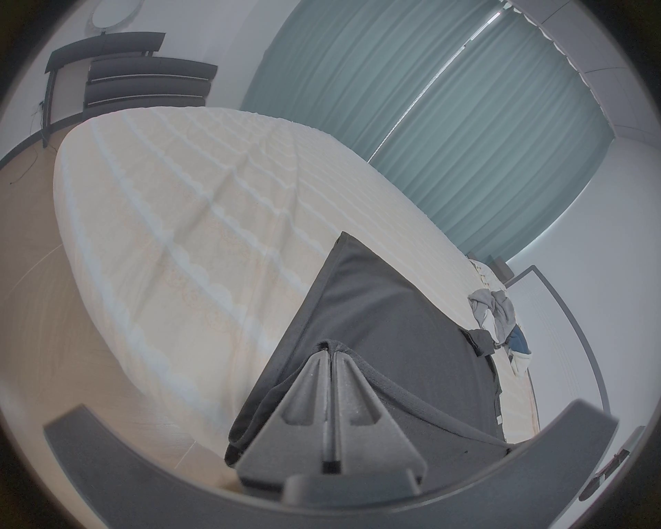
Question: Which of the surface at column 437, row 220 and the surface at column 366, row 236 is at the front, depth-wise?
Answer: surface at column 366, row 236

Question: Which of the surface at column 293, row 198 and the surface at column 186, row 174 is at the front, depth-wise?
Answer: surface at column 186, row 174

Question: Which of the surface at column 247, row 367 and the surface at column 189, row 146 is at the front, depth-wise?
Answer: surface at column 247, row 367

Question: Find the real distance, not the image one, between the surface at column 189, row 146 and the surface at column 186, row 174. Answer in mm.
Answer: 105

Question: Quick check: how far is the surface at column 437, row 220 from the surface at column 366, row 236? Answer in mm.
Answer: 1491

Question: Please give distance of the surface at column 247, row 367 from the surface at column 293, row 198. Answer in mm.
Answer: 261

